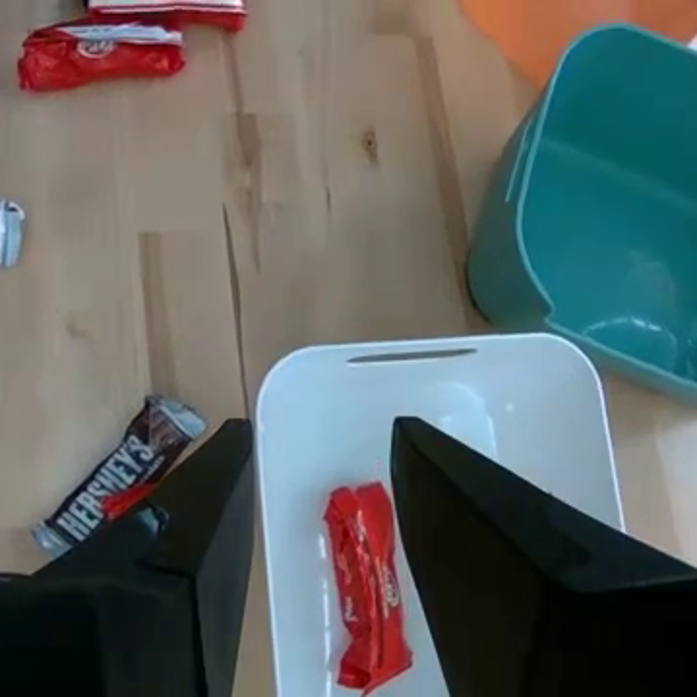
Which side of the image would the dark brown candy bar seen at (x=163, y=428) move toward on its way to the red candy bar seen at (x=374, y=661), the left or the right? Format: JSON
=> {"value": "right"}
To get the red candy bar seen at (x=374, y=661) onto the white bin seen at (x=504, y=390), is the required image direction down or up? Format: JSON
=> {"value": "up"}
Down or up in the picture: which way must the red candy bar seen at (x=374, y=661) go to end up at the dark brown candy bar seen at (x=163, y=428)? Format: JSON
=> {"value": "up"}
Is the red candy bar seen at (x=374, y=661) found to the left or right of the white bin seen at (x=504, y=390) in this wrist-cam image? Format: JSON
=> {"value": "left"}
